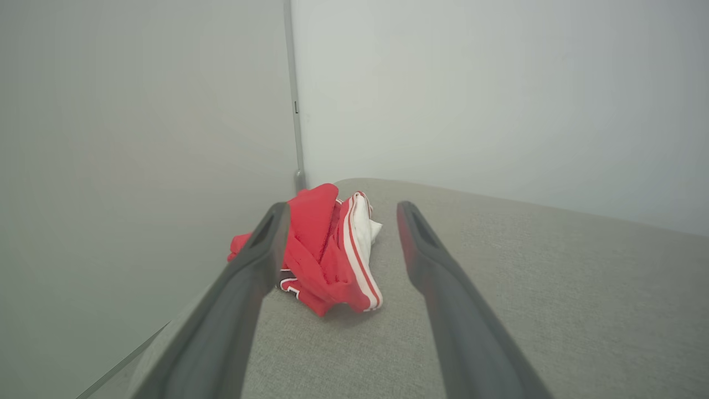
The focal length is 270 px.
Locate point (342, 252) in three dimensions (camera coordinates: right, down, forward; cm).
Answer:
(-1.1, 6.8, 29.5)

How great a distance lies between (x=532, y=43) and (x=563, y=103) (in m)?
0.144

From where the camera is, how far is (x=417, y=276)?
0.081 metres

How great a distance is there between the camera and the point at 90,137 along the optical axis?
0.384 metres

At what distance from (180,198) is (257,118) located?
11.04 inches

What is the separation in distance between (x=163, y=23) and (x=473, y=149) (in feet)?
2.297

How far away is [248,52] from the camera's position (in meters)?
0.640

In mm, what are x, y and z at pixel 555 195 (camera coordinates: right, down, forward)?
(490, 12, 644)

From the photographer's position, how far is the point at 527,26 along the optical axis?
21.39 inches

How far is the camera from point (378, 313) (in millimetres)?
270

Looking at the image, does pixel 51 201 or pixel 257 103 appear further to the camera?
pixel 257 103

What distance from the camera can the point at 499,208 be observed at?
45.1cm

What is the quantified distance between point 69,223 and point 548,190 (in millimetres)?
924

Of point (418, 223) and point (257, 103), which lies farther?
point (257, 103)

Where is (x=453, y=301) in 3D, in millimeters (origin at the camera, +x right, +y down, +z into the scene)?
(24, 26, 64)

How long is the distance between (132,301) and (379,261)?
46.7 cm

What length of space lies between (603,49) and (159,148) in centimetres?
86.8

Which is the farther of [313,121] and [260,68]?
[313,121]

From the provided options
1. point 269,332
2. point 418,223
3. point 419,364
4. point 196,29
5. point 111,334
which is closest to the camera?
point 418,223

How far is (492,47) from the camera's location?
1.915 feet

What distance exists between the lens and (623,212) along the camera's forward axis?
1.944ft

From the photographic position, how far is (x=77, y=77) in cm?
35.7

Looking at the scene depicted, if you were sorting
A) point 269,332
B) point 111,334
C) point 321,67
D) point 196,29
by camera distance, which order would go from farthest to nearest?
point 321,67 > point 196,29 > point 111,334 > point 269,332
